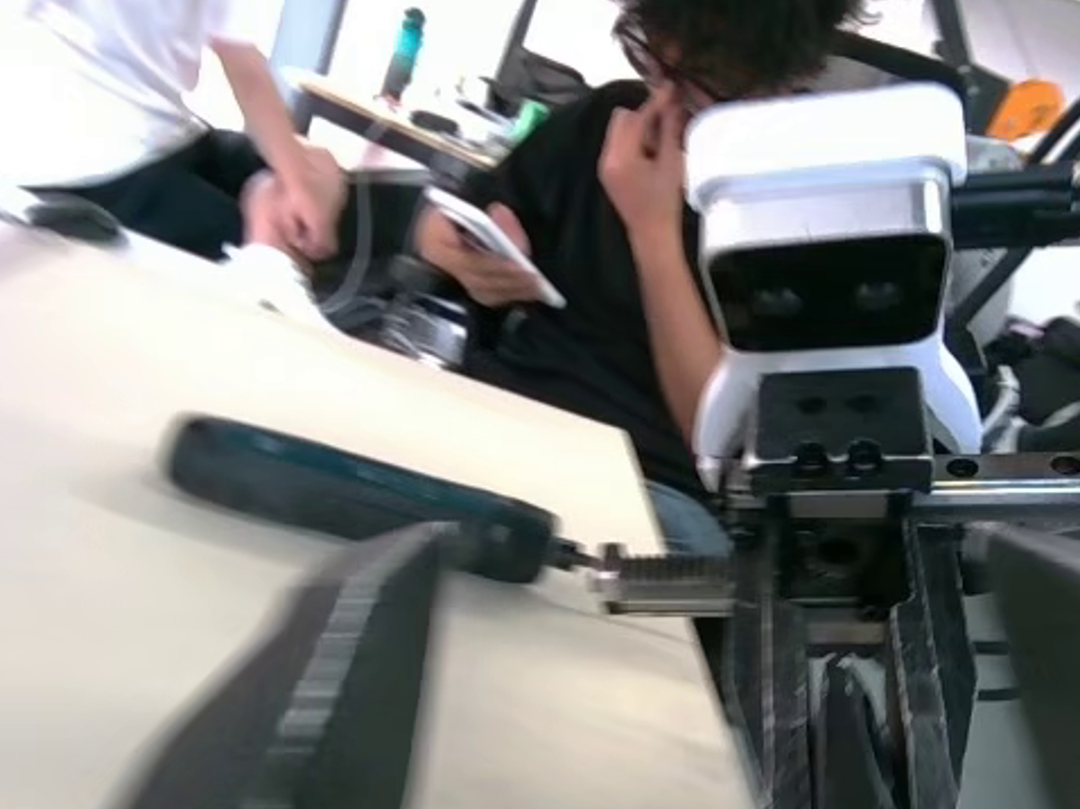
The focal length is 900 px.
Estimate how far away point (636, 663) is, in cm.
40.9
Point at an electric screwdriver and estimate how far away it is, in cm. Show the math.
Position in the image: (355, 480)
Endpoints: (170, 446), (553, 555)
Apparent size = sqrt((553 - 170)**2 + (555 - 446)**2) = 398 px
Actual size ~ 16.8 cm
Depth = focal length * actual size / apparent size = 900 * 16.8 / 398 = 38.0 cm
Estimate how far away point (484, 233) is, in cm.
101.0
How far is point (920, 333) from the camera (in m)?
0.174
